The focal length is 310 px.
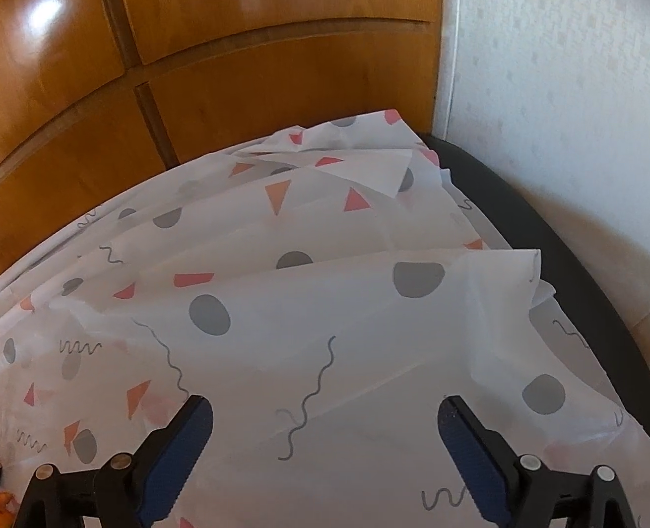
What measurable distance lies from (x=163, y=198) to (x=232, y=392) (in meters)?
0.255

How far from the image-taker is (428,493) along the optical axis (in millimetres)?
133

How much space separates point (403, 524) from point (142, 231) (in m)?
0.307

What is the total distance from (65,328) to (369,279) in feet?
0.981

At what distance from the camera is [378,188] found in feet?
0.897

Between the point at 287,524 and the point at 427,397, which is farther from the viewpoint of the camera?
the point at 427,397

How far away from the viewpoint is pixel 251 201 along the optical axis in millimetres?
268

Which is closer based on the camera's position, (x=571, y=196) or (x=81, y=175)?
(x=571, y=196)

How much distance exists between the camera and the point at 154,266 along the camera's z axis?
0.249 metres

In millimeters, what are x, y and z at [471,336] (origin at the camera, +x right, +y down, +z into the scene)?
(89, 41, 165)

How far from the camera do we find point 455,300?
0.547 ft

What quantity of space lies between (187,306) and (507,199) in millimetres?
340

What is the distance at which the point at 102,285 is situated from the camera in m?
0.234

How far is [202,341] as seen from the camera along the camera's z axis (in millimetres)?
198

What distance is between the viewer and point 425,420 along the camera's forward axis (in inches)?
6.34

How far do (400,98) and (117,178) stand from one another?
0.392m

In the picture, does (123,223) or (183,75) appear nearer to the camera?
(183,75)

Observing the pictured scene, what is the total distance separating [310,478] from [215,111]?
0.370 m

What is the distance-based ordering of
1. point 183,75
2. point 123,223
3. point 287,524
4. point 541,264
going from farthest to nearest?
point 123,223
point 183,75
point 541,264
point 287,524

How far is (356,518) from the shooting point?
0.127m

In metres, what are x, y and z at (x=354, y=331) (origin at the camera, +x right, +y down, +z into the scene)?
(0.018, 0.041, 0.182)

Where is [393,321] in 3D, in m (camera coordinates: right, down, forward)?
(0.041, 0.034, 0.177)

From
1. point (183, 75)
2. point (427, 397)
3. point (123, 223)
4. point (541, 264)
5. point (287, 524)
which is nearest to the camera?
point (287, 524)
